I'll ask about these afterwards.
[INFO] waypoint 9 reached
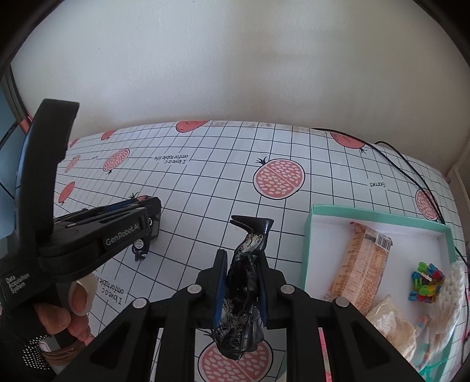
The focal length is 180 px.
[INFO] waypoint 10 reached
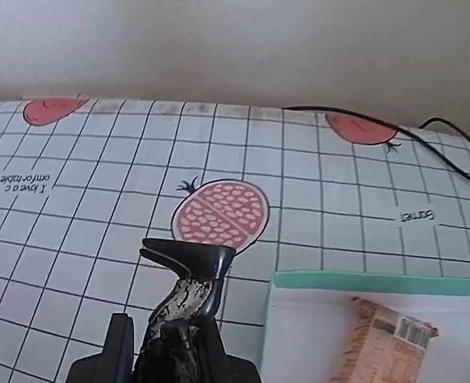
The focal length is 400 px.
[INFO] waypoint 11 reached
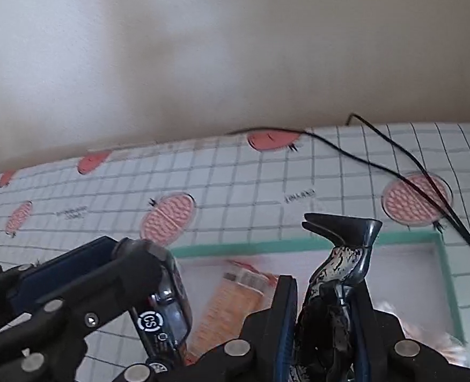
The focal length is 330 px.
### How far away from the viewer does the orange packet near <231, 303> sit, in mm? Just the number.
237

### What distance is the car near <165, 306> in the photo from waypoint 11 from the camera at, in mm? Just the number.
129

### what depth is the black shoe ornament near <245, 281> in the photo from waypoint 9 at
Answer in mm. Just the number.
100

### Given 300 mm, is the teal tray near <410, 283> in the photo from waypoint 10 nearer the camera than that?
yes

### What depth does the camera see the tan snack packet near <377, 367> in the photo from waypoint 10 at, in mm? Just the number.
174

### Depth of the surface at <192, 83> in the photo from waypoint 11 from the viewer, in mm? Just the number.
446

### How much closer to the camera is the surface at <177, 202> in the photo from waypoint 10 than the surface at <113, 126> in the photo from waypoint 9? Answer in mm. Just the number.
197

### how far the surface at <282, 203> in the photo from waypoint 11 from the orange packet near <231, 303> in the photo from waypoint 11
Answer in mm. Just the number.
119

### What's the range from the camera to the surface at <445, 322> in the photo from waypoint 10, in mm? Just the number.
211

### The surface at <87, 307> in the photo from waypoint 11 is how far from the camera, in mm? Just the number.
98

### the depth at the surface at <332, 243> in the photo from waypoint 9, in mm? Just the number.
162

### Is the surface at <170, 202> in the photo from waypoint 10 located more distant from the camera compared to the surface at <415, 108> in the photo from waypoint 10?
no

